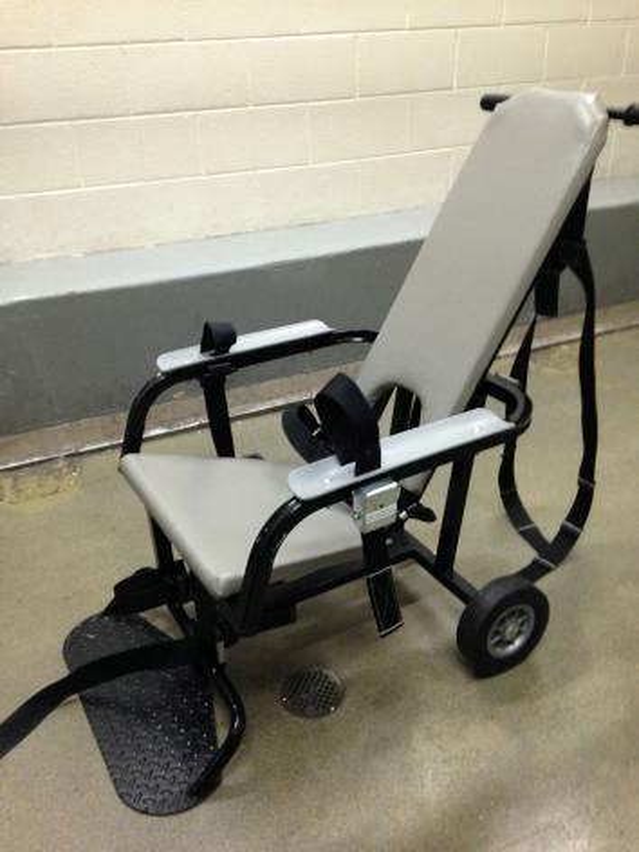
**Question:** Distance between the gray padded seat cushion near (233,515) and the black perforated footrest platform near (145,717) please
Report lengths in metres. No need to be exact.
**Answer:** Estimated: 0.43 m.

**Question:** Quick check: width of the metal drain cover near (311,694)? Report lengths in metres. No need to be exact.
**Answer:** Approximately 0.12 m.

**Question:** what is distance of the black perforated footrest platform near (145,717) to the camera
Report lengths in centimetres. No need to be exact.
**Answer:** It's about 217 cm away.

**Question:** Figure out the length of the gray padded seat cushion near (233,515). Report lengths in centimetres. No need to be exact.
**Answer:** 47 cm.

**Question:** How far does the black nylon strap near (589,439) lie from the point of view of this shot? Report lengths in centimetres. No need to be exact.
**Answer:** Roughly 230 cm.

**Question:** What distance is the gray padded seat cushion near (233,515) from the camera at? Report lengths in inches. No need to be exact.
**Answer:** That's 83 in.

